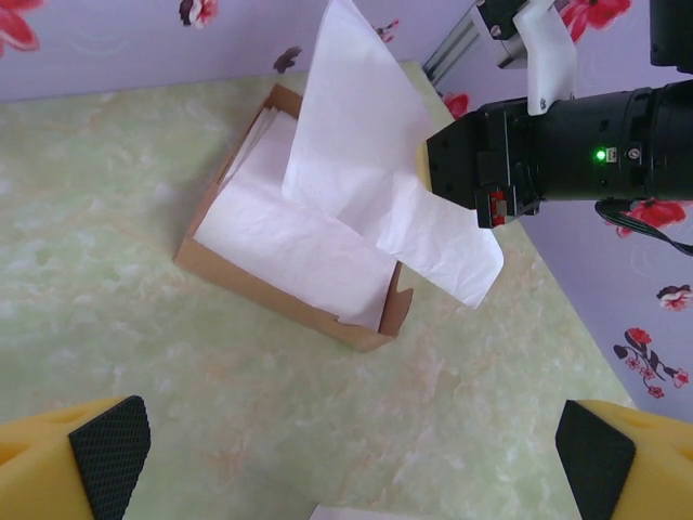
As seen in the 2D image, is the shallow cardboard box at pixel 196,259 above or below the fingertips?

above

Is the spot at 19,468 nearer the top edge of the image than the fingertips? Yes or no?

no

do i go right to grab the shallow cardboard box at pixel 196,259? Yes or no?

no

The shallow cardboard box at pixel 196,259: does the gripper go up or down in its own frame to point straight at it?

down

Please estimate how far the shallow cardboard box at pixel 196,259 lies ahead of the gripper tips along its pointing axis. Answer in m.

0.239 m

